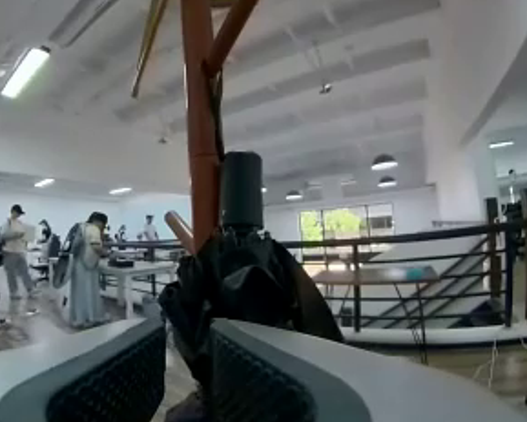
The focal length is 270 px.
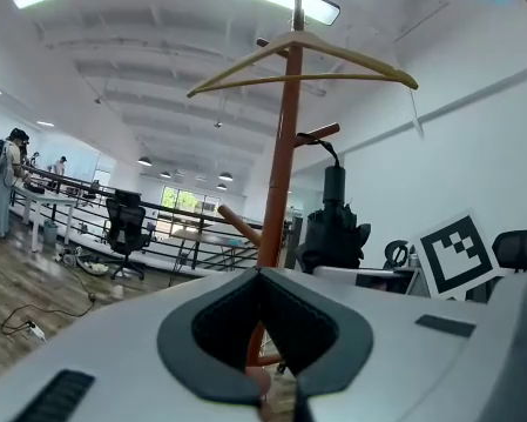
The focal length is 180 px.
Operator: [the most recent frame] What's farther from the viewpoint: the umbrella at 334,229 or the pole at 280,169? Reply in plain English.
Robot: The pole, by depth.
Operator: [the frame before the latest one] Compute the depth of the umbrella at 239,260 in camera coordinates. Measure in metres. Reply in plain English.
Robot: Roughly 0.16 meters.
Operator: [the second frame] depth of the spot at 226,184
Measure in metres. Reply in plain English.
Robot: About 4.77 meters from the camera.
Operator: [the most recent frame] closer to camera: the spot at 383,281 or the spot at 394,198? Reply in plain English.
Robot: The spot at 383,281 is closer to the camera.
